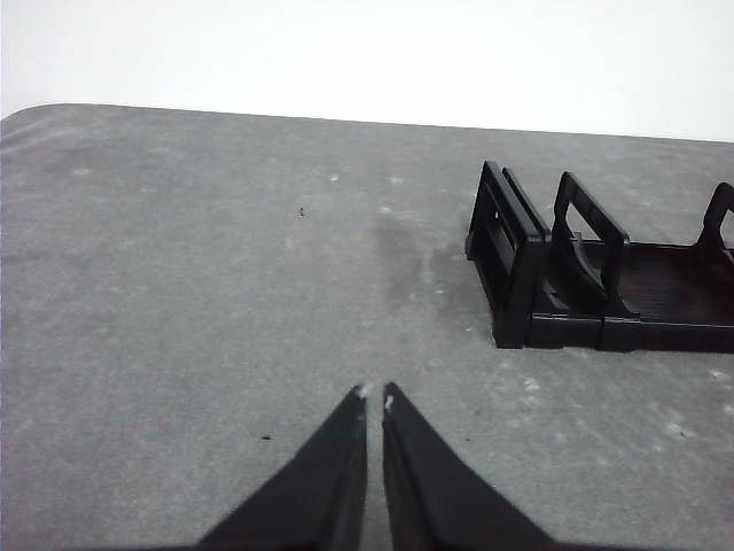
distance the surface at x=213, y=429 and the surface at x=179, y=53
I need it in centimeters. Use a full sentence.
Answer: The segment joining the surface at x=213, y=429 and the surface at x=179, y=53 has a length of 56.4 cm.
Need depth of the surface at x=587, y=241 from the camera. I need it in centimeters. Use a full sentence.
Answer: Along the camera's viewing axis, the surface at x=587, y=241 is 41.6 cm out.
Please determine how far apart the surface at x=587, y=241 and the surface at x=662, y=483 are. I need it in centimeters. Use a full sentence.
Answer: The surface at x=587, y=241 and the surface at x=662, y=483 sit about 21.0 cm from each other.
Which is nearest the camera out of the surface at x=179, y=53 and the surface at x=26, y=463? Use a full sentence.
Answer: Comparing the surface at x=179, y=53 with the surface at x=26, y=463, the nearer to the camera is the surface at x=26, y=463.
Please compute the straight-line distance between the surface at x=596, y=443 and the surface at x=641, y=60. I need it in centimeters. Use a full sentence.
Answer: The direct distance between the surface at x=596, y=443 and the surface at x=641, y=60 works out to 61.5 cm.
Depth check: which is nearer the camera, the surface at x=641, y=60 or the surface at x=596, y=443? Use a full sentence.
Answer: Depth-wise, of the surface at x=641, y=60 and the surface at x=596, y=443, the nearer is the surface at x=596, y=443.
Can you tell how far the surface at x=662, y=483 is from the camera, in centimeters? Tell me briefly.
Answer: The surface at x=662, y=483 sits 25.1 cm from the camera.
